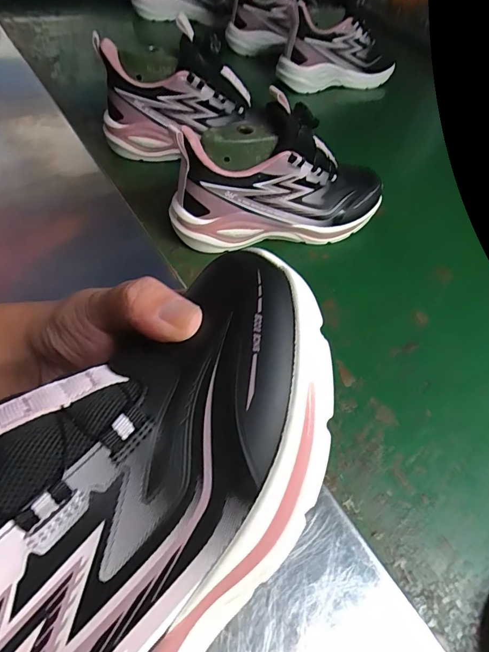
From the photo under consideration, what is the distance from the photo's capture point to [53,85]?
68.0 centimetres

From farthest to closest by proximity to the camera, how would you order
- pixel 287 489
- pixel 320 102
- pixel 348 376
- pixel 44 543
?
pixel 320 102 > pixel 348 376 > pixel 287 489 > pixel 44 543

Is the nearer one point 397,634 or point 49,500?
point 49,500

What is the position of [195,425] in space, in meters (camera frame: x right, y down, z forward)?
(-0.017, 0.035, 0.143)

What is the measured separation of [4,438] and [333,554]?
0.658ft

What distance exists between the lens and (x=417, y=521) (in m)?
0.29

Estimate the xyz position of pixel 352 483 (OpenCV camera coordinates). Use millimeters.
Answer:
(80, 116, 301)

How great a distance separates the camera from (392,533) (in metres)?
0.28

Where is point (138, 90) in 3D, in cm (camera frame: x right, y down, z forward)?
(-11.5, -25.5, 44.0)

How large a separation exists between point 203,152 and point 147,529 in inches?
11.91

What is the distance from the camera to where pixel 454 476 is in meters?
0.32

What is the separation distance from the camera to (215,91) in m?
0.44

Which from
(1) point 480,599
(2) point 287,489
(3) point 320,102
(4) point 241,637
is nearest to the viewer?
(2) point 287,489

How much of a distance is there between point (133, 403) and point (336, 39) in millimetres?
687

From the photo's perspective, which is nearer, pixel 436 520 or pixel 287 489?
pixel 287 489

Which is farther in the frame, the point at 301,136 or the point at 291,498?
the point at 301,136

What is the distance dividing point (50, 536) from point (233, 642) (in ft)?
0.48

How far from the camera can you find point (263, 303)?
0.515ft

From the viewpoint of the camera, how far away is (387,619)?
0.23 metres

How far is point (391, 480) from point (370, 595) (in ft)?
0.29

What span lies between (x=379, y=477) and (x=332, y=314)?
0.507ft

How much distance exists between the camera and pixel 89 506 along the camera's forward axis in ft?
0.42

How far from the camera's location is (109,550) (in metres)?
0.13
